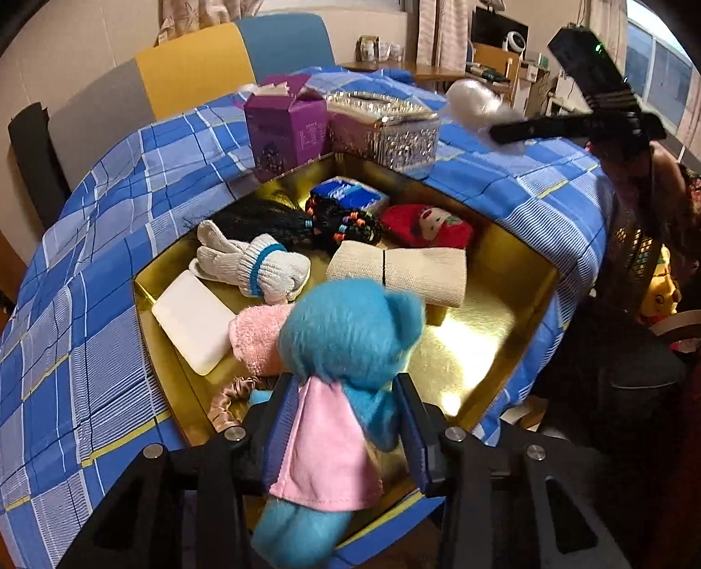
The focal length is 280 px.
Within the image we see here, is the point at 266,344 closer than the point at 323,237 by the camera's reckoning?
Yes

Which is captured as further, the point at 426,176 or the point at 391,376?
the point at 426,176

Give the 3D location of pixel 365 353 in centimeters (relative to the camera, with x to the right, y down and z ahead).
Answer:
(0.6, 2.8, 11.3)

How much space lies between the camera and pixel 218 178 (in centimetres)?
40.0

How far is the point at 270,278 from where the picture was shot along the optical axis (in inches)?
7.99

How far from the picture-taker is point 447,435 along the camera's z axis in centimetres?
7.4

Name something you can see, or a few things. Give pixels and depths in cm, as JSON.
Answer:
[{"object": "red plush", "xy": [424, 226], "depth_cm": 25.1}, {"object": "blue packet", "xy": [351, 195], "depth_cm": 28.7}, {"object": "teal teddy bear", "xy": [351, 343], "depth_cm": 11.4}, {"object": "gold tray", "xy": [511, 278], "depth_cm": 22.7}, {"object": "beige cloth roll", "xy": [406, 272], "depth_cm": 20.7}, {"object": "white glove", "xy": [254, 265], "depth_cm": 20.3}]

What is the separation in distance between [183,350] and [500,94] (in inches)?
99.58

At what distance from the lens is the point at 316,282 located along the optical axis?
0.247m

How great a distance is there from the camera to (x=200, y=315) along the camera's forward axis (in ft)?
0.703

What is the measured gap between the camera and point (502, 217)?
0.988 ft

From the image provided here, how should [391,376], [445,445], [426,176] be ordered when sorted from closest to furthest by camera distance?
1. [445,445]
2. [391,376]
3. [426,176]

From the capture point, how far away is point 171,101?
2.126 feet

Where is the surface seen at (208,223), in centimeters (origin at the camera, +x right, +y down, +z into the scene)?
(-12.7, -5.7, 22.9)

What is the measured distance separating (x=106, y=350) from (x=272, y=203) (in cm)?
25.1

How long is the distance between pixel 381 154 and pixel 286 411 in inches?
11.02

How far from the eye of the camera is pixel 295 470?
3.48 inches

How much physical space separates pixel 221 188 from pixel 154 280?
19.5 cm
